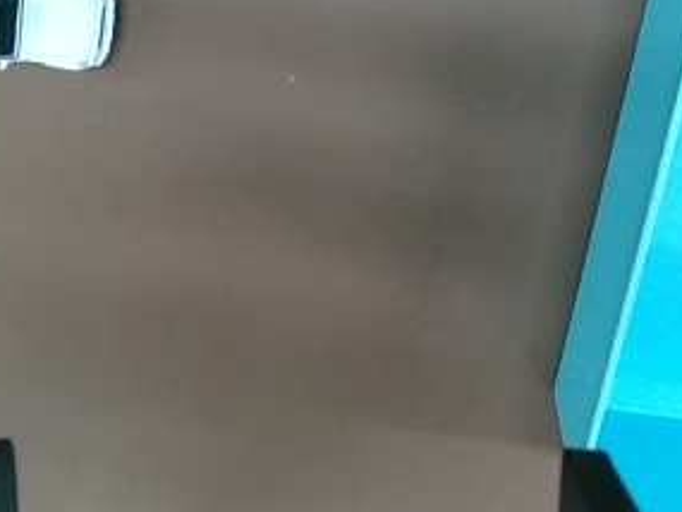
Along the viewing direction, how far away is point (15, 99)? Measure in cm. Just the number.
52

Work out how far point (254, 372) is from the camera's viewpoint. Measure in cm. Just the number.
58

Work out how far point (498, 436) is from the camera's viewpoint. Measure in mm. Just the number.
600

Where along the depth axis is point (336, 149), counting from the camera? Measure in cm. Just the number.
53

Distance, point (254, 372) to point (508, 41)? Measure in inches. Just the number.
10

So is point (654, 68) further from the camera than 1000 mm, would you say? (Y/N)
N

